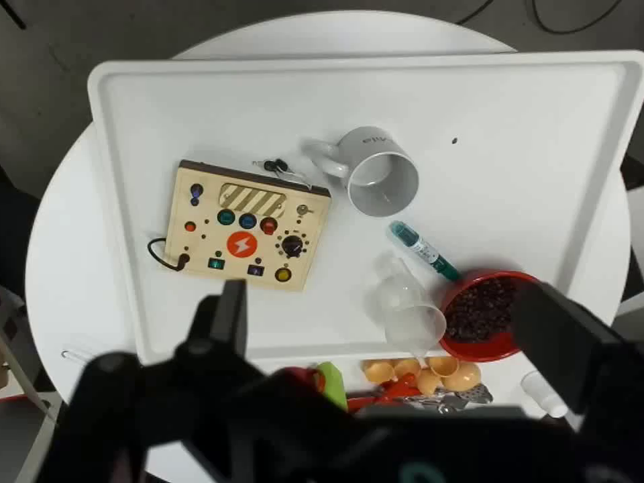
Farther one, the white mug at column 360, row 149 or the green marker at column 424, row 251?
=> the green marker
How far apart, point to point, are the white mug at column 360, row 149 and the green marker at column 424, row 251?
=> 20 centimetres
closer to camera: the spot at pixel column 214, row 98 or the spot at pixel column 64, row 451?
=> the spot at pixel column 64, row 451
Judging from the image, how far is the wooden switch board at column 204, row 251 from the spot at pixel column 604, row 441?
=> 59 centimetres
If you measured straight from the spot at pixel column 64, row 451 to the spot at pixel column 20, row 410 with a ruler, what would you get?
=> 114 centimetres
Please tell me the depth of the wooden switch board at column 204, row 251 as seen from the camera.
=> 64 centimetres
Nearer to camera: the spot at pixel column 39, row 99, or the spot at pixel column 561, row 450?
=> the spot at pixel column 561, row 450
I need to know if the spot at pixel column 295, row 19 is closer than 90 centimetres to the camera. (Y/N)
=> Y
